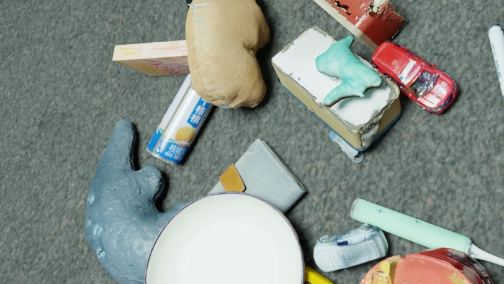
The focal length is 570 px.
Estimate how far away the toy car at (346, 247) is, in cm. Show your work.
Edges: (313, 258), (385, 237)
Actual size ≈ 8.8 cm
Apparent size = √((385 − 313)² + (258 − 237)²) = 75 px
Depth = focal length × actual size ÷ apparent size = 570 × 8.8 ÷ 75 = 66.9 cm
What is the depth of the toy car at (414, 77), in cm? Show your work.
Edges: (376, 48), (451, 103)
Actual size ≈ 11.6 cm
Apparent size = √((451 − 376)² + (103 − 48)²) = 93 px
Depth = focal length × actual size ÷ apparent size = 570 × 11.6 ÷ 93 = 71.1 cm
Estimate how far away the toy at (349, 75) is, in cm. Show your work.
Edges: (323, 104), (377, 72)
Actual size ≈ 7.4 cm
Apparent size = √((377 − 323)² + (104 − 72)²) = 63 px
Depth = focal length × actual size ÷ apparent size = 570 × 7.4 ÷ 63 = 67.0 cm
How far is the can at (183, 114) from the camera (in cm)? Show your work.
Edges: (190, 74), (148, 151)
Actual size ≈ 12.7 cm
Apparent size = √((190 − 148)² + (151 − 74)²) = 88 px
Depth = focal length × actual size ÷ apparent size = 570 × 12.7 ÷ 88 = 82.3 cm
